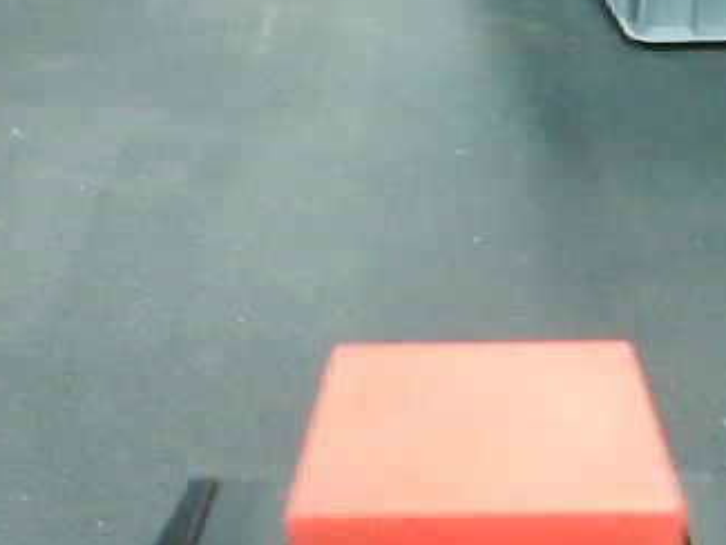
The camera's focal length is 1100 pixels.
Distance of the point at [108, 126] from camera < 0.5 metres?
No
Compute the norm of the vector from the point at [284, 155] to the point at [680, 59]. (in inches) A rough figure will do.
Around 12 inches
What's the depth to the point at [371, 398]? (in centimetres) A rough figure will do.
Around 11 centimetres
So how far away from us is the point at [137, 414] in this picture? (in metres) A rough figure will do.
Around 0.50 metres
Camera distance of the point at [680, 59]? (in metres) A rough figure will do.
Around 0.80 metres
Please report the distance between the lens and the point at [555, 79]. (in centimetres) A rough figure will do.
Around 78 centimetres
